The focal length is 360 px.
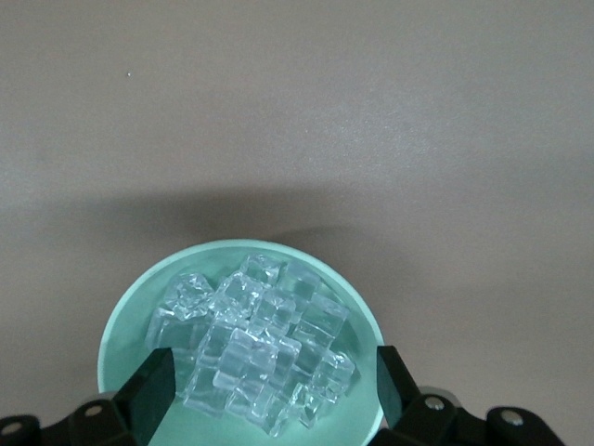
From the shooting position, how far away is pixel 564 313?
218 mm

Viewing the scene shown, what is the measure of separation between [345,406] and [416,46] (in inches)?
7.76

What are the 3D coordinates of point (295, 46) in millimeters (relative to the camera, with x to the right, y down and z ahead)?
(-2, -98, 197)

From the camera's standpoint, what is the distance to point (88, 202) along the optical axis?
0.208 meters

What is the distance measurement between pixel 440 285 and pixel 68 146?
0.761 ft

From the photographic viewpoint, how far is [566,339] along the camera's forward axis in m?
0.220

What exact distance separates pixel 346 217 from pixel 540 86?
131mm

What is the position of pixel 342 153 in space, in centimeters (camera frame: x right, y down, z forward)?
(2.4, -4.0, 20.5)

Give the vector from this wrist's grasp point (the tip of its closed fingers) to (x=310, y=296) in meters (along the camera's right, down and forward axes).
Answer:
(0.017, -0.023, 0.020)

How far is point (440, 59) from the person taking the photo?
0.648 ft

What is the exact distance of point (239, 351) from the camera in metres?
0.192

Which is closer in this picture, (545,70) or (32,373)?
(545,70)

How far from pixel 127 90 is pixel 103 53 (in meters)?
0.023

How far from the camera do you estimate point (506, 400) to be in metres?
0.225

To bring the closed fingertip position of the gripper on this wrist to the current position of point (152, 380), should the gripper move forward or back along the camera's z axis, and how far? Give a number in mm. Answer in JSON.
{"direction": "back", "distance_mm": 36}

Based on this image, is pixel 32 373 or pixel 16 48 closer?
pixel 16 48

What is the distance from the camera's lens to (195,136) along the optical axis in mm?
203

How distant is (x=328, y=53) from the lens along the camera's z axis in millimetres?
197

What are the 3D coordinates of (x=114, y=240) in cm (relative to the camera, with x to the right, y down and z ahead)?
(-10.9, 0.9, 21.1)

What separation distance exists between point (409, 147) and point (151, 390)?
0.173m

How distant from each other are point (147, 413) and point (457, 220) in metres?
0.182

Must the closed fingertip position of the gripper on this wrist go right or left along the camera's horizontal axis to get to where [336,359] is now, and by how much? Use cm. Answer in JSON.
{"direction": "right", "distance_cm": 3.1}

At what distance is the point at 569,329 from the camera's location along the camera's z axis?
0.719 feet

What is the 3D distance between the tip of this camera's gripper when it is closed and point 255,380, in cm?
4.2

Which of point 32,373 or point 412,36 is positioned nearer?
point 412,36
